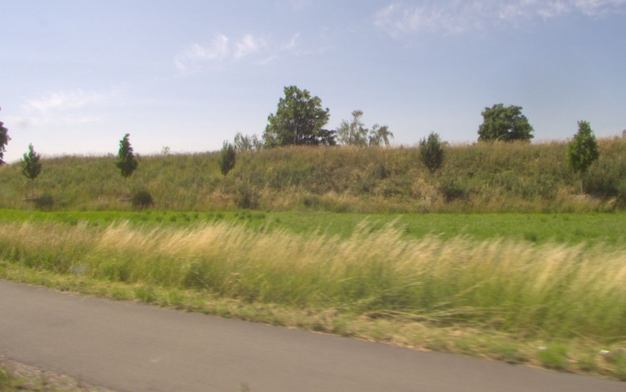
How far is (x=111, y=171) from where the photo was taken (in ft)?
168

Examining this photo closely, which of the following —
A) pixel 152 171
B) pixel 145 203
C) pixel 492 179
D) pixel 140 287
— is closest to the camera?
pixel 140 287

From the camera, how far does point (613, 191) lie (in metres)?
37.2

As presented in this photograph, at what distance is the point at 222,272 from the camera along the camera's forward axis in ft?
29.5

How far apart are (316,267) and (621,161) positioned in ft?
129

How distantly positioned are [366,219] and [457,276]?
2675 centimetres

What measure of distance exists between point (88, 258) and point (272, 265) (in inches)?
220

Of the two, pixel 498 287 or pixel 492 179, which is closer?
pixel 498 287

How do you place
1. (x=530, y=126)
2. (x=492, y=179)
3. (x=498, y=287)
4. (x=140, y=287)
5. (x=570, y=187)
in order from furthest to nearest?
1. (x=530, y=126)
2. (x=492, y=179)
3. (x=570, y=187)
4. (x=140, y=287)
5. (x=498, y=287)

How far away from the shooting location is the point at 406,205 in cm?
3951

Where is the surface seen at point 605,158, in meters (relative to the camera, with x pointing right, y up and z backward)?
(24.31, 2.95, -39.93)

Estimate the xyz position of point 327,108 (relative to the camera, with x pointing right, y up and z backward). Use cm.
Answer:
(185, 1036, -6021)

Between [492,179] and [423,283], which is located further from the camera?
[492,179]

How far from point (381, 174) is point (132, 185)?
24341 millimetres

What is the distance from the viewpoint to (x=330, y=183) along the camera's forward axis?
4419 cm

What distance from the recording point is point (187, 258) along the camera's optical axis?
9749mm

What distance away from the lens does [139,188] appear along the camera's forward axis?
1868 inches

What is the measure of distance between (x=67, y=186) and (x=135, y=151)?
25.2 ft

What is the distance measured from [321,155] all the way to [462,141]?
44.4ft

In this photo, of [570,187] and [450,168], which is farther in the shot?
[450,168]

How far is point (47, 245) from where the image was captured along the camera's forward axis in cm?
1333

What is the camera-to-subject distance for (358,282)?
305 inches

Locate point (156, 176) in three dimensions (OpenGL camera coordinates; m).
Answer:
(-15.72, 1.84, -49.37)
